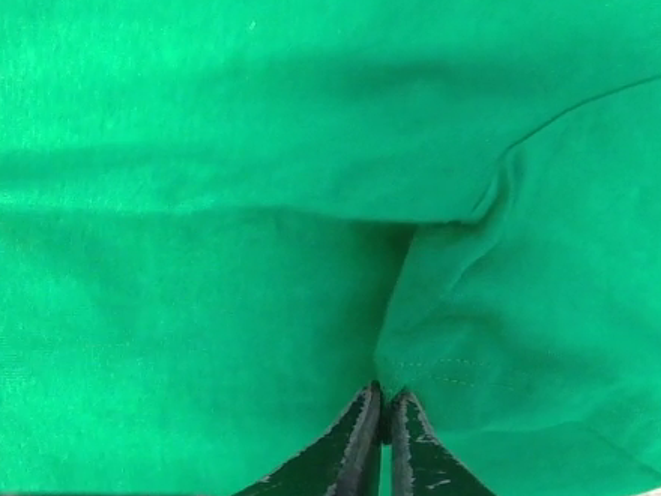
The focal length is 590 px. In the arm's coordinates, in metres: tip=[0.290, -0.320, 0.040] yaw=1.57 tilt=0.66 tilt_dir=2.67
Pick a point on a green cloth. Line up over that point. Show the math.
Green cloth: at (574, 205)
Going straight down, the gripper lands at: (368, 377)
Error right in the picture ≈ 0.058 m
Error up in the picture ≈ 0.047 m
Picture right, in the arm's axes = (cos(yaw), sin(yaw)) = (cos(1.57), sin(1.57)) = (0.001, 1.000)
Picture up, in the arm's axes = (-sin(yaw), cos(yaw)) = (-1.000, 0.001)
Move = error right × picture right + error up × picture up = 0.058 × (0.001, 1.000) + 0.047 × (-1.000, 0.001) = (-0.047, 0.058) m
Goal = tip + move = (0.290, -0.320) + (-0.047, 0.058) = (0.243, -0.262) m
Length of the move = √((-0.047)² + 0.058²) = 0.075 m
Lined up to begin with (within 0.02 m)? 0.075 ≥ 0.02, so no
